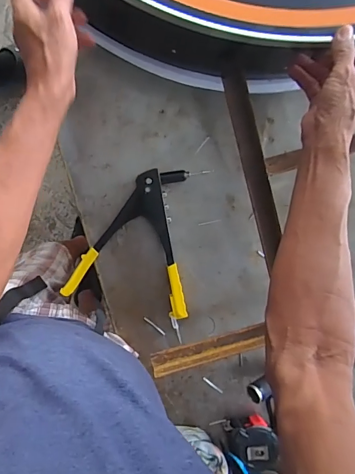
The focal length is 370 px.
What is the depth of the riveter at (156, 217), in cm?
58.8
